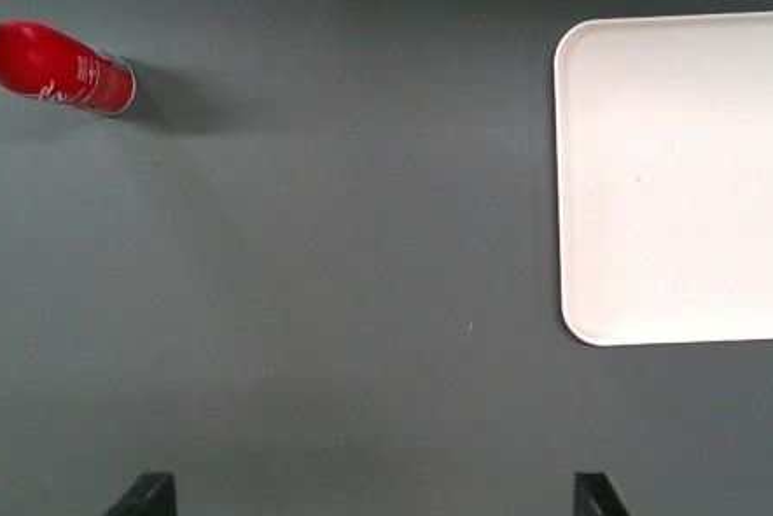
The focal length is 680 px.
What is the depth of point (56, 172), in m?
0.567
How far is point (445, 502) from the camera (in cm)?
57.7
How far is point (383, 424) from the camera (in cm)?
57.3
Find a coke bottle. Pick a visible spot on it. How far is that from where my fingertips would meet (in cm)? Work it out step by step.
Where the fingertips would meet: at (367, 484), depth ≈ 15.5 cm
Coke bottle: at (48, 65), depth ≈ 45.1 cm
Ahead = object depth - fingertip depth = 45.1 - 15.5 = 29.6 cm
Right of the fingertips ≈ -23.4 cm
Down from the fingertips ≈ -18.0 cm
Distance = √(ahead² + right² + down²) = √(29.6² + (-23.4)² + (-18.0)²) = 41.8 cm
